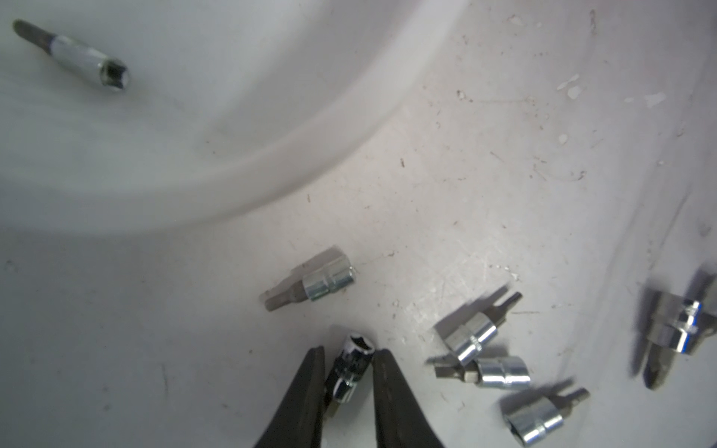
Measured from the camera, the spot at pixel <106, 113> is 0.090 meters away.
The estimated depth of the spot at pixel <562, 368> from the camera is 0.105 meters.
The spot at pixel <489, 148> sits 0.102 meters from the camera.
